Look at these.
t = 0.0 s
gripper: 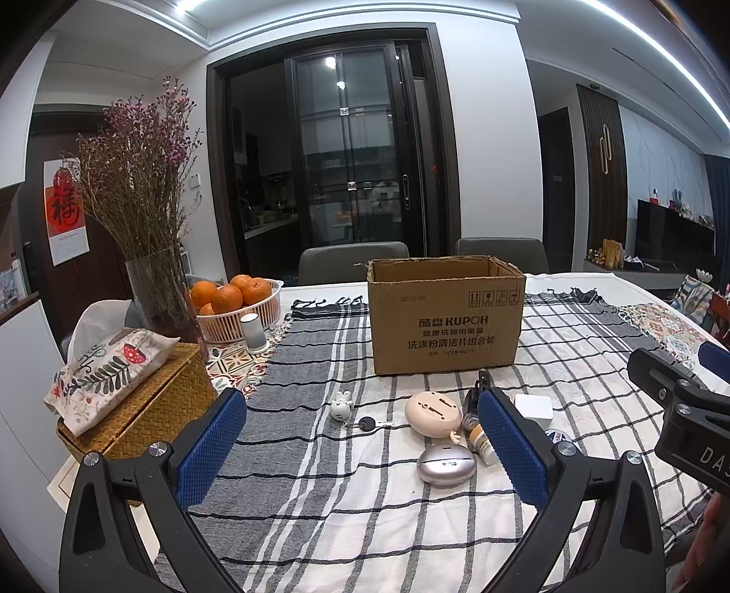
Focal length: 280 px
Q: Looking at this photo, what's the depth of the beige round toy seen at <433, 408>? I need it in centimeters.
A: 30.5 cm.
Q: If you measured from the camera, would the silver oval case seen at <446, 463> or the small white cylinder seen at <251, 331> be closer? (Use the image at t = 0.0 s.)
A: The silver oval case.
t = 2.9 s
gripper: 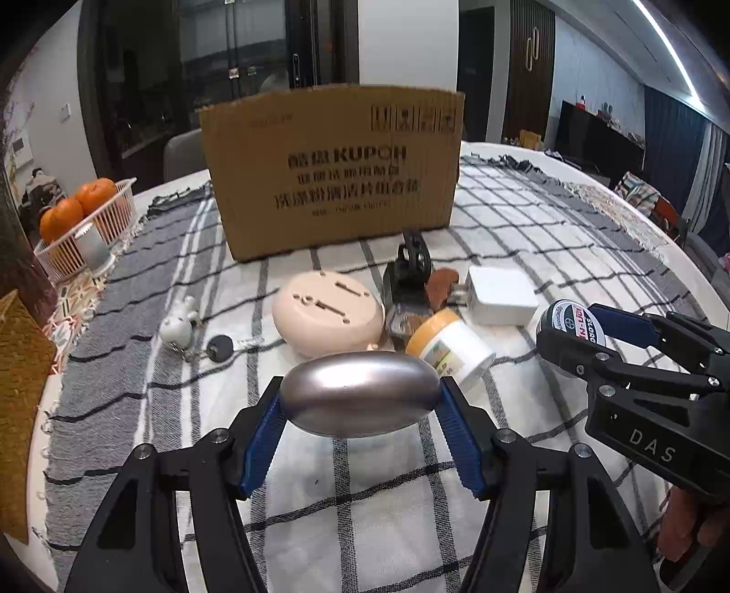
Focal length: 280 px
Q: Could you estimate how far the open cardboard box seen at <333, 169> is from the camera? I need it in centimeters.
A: 21.3 cm.
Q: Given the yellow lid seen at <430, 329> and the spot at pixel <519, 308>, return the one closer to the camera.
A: The yellow lid seen at <430, 329>.
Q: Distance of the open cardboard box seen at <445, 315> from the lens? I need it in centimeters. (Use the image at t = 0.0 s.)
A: 37.7 cm.
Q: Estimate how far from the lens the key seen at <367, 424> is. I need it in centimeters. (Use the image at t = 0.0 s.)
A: 33.7 cm.
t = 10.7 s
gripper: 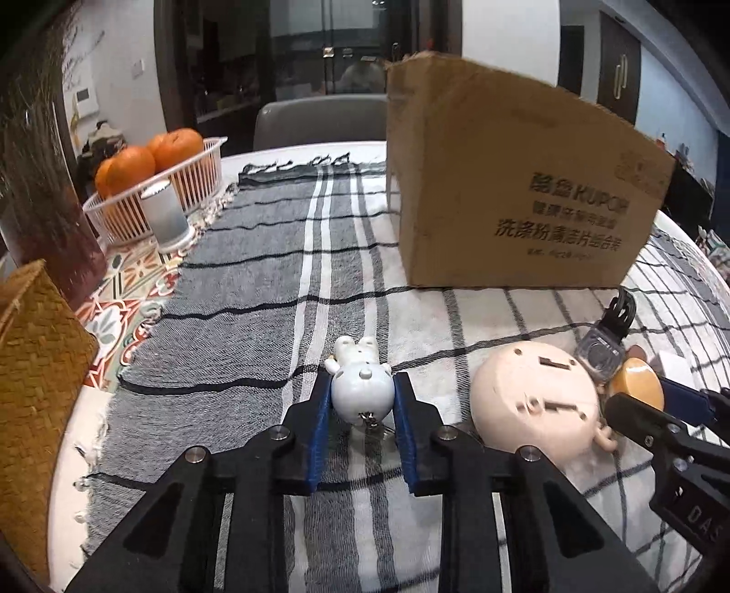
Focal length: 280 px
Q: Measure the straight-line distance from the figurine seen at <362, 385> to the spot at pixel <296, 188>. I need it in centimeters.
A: 31.5 cm.
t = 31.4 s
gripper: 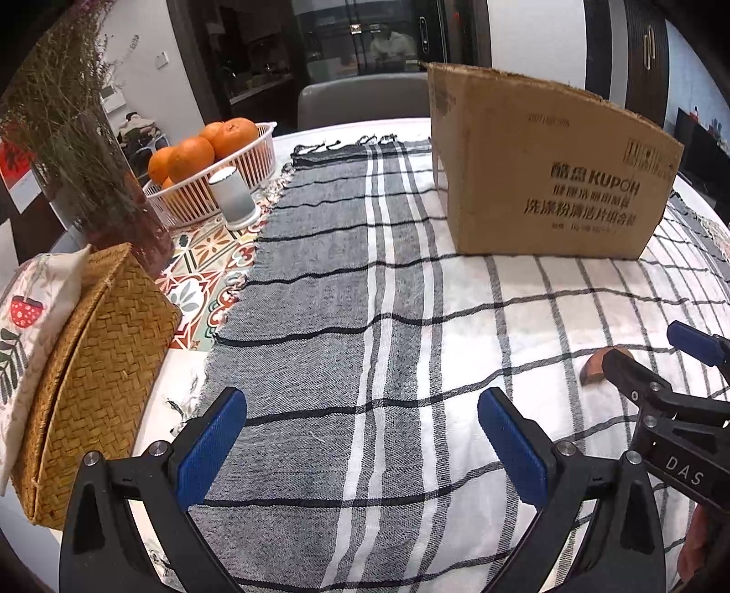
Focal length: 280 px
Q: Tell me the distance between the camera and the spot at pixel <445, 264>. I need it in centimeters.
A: 22.5 cm.
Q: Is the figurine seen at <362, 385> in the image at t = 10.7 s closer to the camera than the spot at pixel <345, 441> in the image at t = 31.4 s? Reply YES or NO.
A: YES.
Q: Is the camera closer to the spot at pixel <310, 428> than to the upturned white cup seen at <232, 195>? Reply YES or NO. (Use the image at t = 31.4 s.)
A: YES.
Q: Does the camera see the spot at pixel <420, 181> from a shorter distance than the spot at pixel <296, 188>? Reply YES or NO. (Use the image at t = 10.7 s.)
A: YES.
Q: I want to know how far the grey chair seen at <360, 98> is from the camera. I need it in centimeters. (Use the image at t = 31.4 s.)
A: 52.6 cm.
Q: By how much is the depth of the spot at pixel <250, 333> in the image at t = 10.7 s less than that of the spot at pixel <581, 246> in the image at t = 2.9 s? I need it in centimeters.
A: 11.8 cm.
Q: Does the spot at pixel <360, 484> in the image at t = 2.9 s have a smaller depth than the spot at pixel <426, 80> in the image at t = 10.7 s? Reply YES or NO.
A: NO.
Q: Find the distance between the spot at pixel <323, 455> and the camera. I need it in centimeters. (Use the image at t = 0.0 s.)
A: 29.5 cm.
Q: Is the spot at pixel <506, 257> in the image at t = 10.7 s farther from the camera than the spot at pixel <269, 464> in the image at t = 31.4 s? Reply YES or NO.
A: YES.
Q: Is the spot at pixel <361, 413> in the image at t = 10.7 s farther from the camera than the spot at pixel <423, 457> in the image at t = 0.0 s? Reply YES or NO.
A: NO.
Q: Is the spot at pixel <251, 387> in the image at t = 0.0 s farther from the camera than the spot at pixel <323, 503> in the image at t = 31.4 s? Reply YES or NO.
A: YES.
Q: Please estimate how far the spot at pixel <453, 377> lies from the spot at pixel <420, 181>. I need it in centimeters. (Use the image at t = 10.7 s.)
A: 10.8 cm.
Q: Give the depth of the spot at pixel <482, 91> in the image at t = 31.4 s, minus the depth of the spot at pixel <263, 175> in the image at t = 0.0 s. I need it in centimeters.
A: -317.8 cm.
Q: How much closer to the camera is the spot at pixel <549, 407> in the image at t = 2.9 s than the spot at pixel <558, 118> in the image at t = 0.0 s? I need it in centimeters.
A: 191.1 cm.
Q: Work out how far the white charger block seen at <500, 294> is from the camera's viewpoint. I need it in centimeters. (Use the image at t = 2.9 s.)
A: 19.0 cm.
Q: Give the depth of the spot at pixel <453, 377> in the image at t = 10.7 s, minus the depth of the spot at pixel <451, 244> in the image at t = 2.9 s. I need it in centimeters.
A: -12.6 cm.
